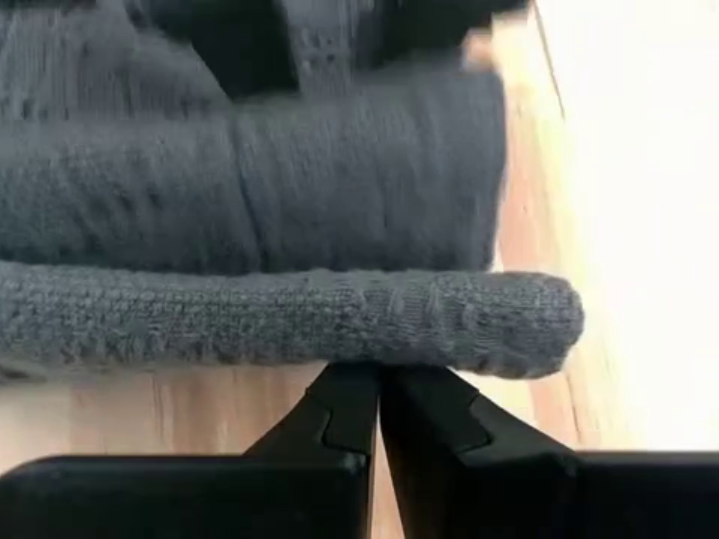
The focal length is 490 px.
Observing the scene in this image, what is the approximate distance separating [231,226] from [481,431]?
6.9 centimetres

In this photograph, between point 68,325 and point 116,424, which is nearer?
point 68,325

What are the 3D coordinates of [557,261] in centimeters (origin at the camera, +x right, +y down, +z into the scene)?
(6.8, -0.3, 17.0)

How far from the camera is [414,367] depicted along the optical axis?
3.34 inches

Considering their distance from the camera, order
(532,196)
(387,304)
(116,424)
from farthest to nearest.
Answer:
(532,196) → (116,424) → (387,304)

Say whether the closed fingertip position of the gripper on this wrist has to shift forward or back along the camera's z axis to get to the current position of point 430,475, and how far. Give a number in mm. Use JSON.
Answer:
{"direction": "back", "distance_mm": 42}

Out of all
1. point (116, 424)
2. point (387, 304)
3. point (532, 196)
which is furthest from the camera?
point (532, 196)

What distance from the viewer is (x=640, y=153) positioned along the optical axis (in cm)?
19.1

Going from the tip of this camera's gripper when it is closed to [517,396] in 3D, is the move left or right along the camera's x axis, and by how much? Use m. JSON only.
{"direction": "right", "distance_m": 0.044}

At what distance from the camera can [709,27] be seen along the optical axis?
0.728 feet

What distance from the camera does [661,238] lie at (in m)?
0.18

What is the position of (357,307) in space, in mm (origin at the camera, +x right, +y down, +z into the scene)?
(-1, 7, 84)

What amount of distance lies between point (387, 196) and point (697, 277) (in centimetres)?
13.8

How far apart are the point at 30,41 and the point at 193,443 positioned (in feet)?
0.40

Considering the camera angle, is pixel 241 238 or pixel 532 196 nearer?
pixel 241 238

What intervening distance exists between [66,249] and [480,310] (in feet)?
0.29

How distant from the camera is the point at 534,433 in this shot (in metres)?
0.06

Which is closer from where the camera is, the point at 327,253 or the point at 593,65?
the point at 327,253

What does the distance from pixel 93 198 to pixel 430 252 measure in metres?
0.07

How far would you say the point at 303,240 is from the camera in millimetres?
108

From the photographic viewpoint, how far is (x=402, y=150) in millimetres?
107

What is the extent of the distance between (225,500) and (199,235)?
0.08 metres

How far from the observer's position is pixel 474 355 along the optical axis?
8.9 centimetres

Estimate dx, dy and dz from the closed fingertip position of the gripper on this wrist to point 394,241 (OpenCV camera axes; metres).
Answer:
(0.003, -0.025, 0.001)

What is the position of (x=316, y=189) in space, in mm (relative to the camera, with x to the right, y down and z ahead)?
(-9, -17, 105)

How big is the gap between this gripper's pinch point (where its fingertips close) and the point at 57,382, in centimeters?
8.3

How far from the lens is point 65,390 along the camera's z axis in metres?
0.12
